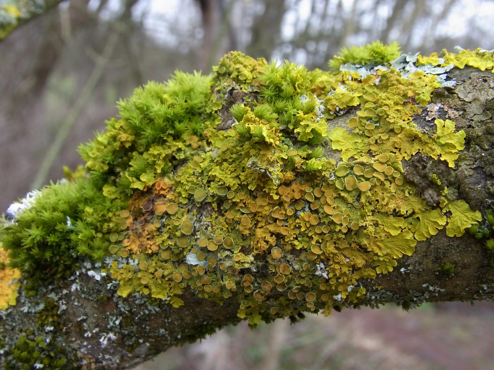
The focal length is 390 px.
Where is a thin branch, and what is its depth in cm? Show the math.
Pixel: (74, 113)
Edges: (34, 188), (117, 33)
Span in pixels = √((117 - 34)² + (188 - 33)²) = 176 px
Real span ≈ 20.0 cm
Distance from the camera = focal length × real span / span in pixels = 390 × 20.0 / 176 = 44.3 cm
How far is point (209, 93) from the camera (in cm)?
16.4
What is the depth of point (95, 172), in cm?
16.6
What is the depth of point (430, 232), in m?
0.143
